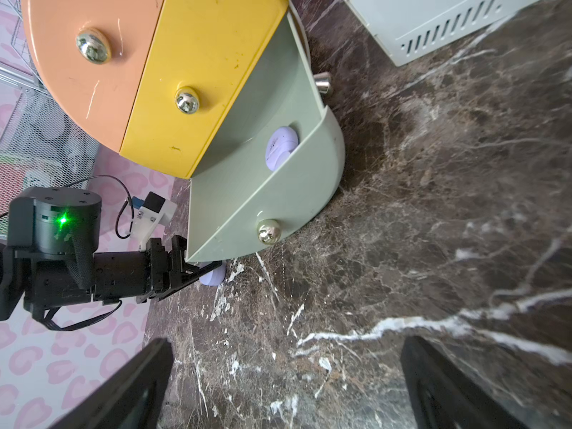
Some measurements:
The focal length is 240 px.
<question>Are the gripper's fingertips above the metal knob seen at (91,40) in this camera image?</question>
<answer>no</answer>
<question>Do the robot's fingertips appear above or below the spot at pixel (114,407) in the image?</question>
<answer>above</answer>
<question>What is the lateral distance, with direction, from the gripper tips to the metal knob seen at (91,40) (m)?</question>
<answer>left: 0.147 meters</answer>
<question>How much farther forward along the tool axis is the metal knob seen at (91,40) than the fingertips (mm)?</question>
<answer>154 millimeters</answer>
